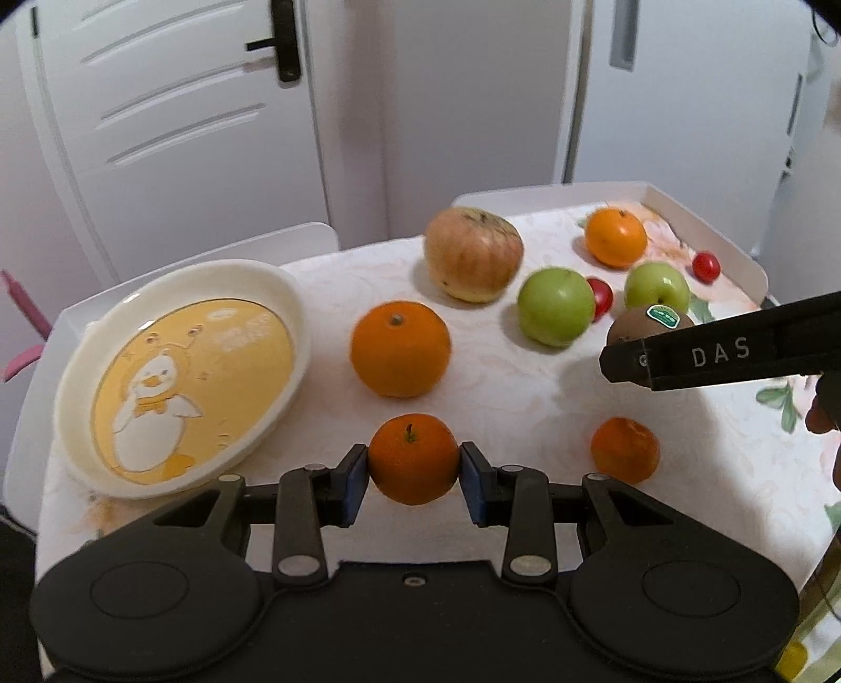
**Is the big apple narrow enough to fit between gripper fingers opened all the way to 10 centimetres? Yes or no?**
Yes.

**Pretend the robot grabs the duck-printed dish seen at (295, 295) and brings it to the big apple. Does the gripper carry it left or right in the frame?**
Right.

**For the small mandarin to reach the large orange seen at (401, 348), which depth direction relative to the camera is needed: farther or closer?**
Farther.

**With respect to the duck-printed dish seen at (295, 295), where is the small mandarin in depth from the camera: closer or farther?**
Closer.

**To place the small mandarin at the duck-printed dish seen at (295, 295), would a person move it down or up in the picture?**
Up.

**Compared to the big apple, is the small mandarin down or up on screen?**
Down.

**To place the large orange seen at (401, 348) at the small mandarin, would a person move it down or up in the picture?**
Down.

